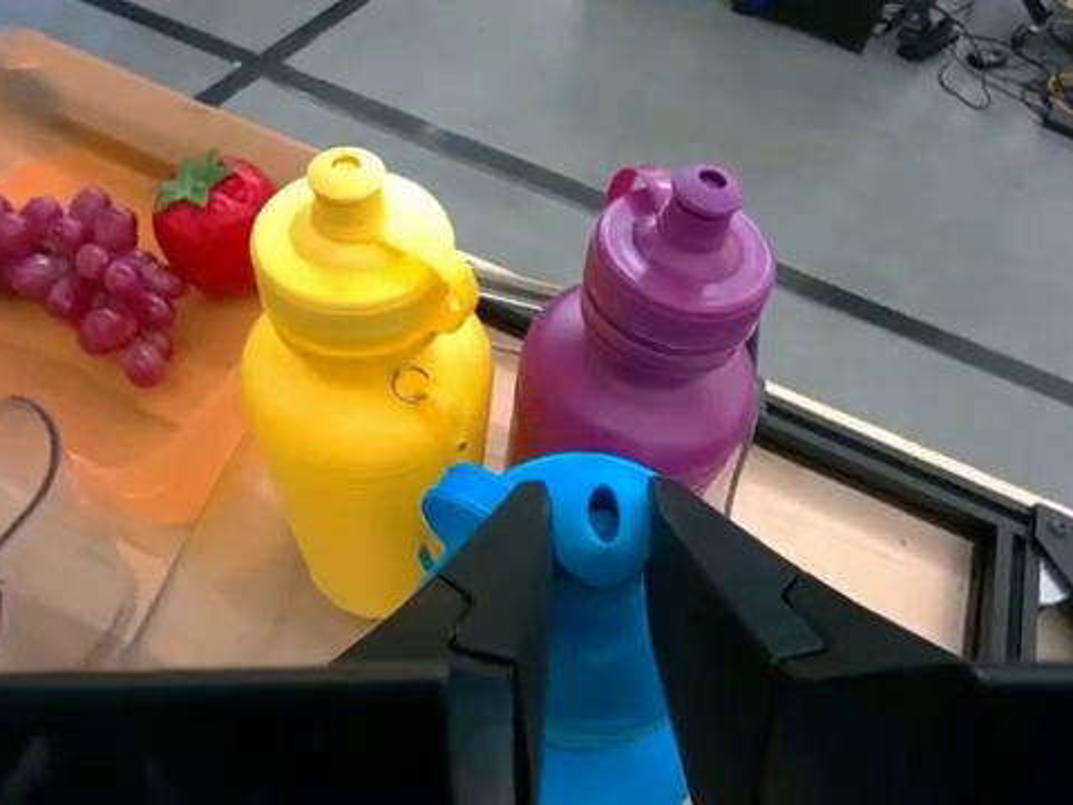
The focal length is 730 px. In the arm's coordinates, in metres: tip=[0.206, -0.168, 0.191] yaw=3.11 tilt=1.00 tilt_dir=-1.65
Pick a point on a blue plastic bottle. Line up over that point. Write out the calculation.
Blue plastic bottle: at (613, 756)
Where the gripper would land: (612, 520)
Gap right in the picture ≈ 0.002 m
Gap up in the picture ≈ -0.028 m
Picture right, in the arm's axes = (cos(yaw), sin(yaw)) = (cos(3.11), sin(3.11)) = (-1.000, 0.032)
Picture up, in the arm's axes = (-sin(yaw), cos(yaw)) = (-0.032, -1.000)
Move = gap right * picture right + gap up * picture up = 0.002 * (-1.000, 0.032) + (-0.028) * (-0.032, -1.000) = (-0.001, 0.028) m
Goal = tip + move = (0.206, -0.168) + (-0.001, 0.028) = (0.205, -0.140) m
Length of the move = sqrt((-0.001)^2 + 0.028^2) = 0.028 m
Lined up before moving (within 0.02 m)? 0.028 >= 0.02, so no
